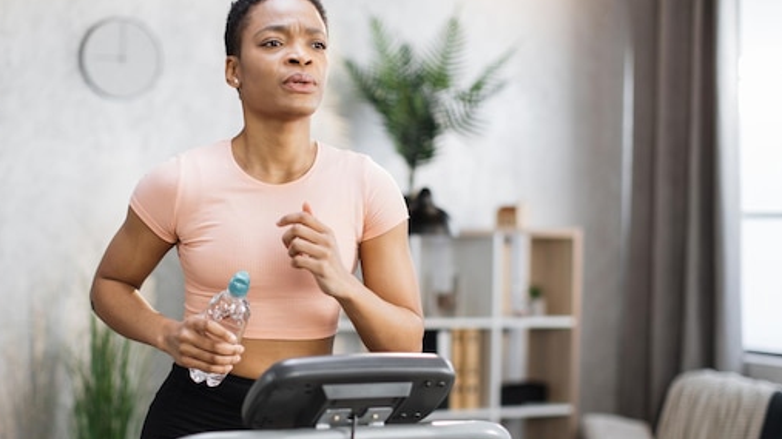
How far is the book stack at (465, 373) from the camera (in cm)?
497.3
